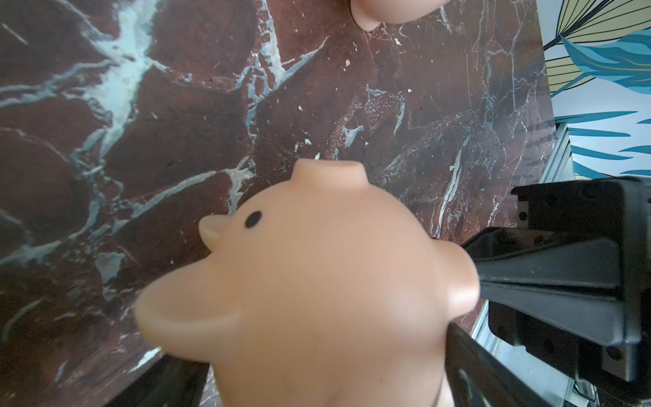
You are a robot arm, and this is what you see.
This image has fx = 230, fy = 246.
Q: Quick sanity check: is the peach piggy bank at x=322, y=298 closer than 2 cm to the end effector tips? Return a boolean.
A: false
